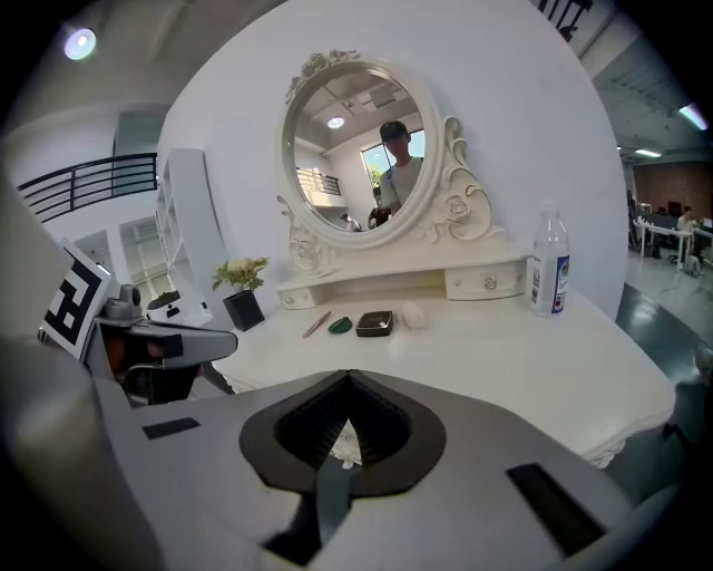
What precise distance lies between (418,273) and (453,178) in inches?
10.37

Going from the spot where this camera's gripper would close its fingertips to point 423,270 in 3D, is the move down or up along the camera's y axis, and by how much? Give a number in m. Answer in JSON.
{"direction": "up", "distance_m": 0.087}

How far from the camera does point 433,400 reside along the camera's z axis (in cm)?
6.7

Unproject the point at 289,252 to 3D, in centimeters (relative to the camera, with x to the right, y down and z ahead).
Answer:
(-26.4, -13.9, 65.3)

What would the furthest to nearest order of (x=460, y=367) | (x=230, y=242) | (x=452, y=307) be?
1. (x=230, y=242)
2. (x=452, y=307)
3. (x=460, y=367)

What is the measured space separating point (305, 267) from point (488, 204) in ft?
1.985

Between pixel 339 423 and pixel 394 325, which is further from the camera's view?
pixel 394 325

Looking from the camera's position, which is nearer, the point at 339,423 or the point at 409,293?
the point at 339,423

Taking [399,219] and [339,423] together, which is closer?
[339,423]

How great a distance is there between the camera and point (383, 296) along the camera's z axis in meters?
0.477

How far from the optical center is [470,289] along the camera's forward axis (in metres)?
0.307

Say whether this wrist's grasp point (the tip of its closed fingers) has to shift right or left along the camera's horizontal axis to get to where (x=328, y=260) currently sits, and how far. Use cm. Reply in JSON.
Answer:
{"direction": "left", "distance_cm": 8.5}

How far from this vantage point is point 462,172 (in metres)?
0.315

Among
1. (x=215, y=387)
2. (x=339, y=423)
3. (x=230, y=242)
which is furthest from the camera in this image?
(x=230, y=242)

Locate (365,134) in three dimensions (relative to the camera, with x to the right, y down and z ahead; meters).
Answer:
(0.035, -0.455, 0.402)

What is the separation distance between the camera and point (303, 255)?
0.604m

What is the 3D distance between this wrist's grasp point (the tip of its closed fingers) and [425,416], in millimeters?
62

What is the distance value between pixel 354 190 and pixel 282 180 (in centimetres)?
27.7

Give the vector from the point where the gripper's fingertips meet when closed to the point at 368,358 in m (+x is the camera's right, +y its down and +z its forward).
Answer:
(0.029, 0.058, 0.143)

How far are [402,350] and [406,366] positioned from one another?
3.4 centimetres

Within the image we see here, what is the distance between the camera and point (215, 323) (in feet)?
2.785

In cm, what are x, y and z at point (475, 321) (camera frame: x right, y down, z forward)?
(20.6, 5.9, 24.9)

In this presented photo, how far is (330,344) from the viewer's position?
0.316 m

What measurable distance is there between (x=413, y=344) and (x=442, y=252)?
27.4cm

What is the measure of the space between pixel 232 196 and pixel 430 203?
3.134 feet

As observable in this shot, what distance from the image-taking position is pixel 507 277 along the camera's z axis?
26.1cm

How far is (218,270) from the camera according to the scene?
55.4 centimetres
